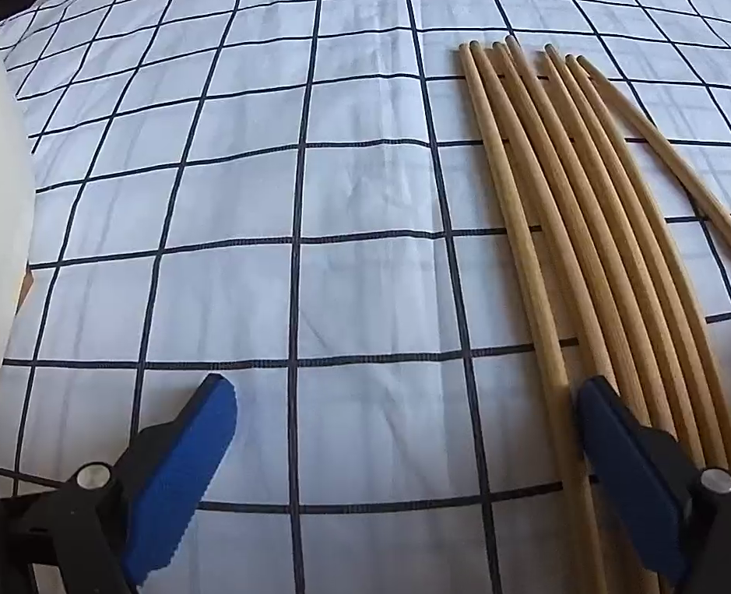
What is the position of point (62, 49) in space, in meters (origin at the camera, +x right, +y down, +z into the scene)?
(-0.196, -0.148, 0.225)

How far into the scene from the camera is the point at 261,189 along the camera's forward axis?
156mm

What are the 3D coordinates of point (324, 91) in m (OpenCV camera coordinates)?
(-0.018, -0.081, 0.177)

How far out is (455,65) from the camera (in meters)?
0.182

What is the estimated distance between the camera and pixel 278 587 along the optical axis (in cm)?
10.0

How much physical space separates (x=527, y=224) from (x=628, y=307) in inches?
1.60

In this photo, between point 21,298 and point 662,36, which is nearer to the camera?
point 21,298

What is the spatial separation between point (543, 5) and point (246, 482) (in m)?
0.253

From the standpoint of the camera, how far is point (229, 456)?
0.116 m

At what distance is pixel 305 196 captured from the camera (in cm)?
15.3

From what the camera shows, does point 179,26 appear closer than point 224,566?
No

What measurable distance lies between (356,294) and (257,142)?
0.075 meters

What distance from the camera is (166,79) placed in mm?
195

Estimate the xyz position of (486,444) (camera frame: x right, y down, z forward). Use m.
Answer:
(0.030, 0.038, 0.114)

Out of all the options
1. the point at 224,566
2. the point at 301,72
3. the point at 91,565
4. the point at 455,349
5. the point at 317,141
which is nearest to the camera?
the point at 91,565

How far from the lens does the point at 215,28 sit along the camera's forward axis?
0.211m

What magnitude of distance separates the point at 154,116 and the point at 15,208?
2.97 inches

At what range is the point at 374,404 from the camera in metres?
0.121

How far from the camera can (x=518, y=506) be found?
0.348 ft

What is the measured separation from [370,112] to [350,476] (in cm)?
12.7

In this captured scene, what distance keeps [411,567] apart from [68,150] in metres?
0.210

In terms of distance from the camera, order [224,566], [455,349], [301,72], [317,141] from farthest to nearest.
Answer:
1. [301,72]
2. [317,141]
3. [455,349]
4. [224,566]
